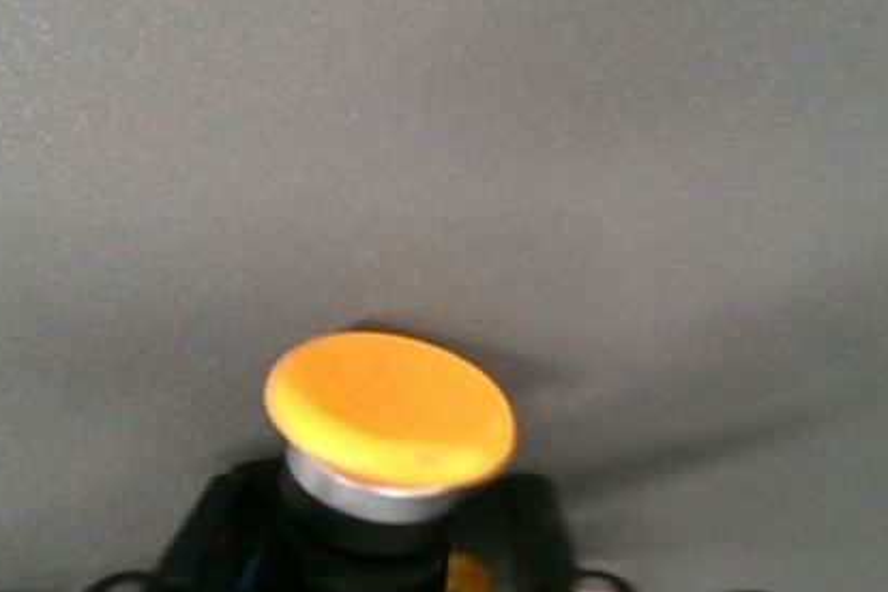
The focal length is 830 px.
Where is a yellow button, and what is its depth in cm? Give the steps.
Position in the image: (393, 410)
Edges: (269, 410), (509, 410)
Span in the image = 509 - 269 = 240 px
Actual span ~ 3.8 cm
Distance = focal length * actual span / span in the image = 830 * 3.8 / 240 = 13.1 cm
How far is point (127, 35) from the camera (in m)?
0.14
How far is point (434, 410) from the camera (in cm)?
12.9
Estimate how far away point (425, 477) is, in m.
0.12
